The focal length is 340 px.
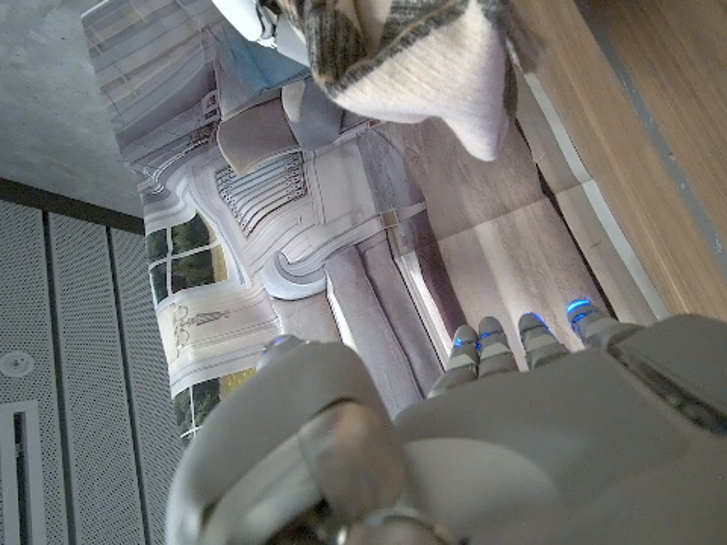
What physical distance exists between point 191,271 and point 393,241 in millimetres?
506

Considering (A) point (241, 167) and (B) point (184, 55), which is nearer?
(A) point (241, 167)

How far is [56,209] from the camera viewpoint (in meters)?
1.380

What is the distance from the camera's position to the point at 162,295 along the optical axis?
30.98 inches

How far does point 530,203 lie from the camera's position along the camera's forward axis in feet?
1.462

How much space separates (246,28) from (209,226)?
0.608 metres

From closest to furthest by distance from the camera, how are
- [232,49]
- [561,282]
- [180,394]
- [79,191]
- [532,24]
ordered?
[561,282] → [532,24] → [180,394] → [232,49] → [79,191]

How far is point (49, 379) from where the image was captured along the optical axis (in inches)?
46.25

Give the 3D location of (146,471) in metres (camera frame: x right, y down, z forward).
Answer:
(-0.729, 0.627, 1.221)

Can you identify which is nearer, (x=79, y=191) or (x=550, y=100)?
(x=550, y=100)

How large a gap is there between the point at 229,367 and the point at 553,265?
0.604m

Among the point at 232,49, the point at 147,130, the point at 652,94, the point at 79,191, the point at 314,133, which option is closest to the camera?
the point at 652,94

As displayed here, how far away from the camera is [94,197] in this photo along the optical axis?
1.453 m

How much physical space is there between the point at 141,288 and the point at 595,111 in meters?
1.614

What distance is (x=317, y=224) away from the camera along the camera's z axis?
0.572 meters

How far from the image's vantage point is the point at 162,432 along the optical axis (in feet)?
4.269

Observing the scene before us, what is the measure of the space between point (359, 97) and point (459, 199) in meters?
0.344

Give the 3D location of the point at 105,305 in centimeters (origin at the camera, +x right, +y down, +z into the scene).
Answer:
(-93.2, 11.4, 136.1)

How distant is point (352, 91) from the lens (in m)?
0.176

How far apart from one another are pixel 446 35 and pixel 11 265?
1581mm

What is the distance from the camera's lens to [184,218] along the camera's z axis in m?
0.846

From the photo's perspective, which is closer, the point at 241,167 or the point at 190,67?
the point at 241,167

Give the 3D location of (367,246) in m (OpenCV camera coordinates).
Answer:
(0.009, -0.037, 0.525)
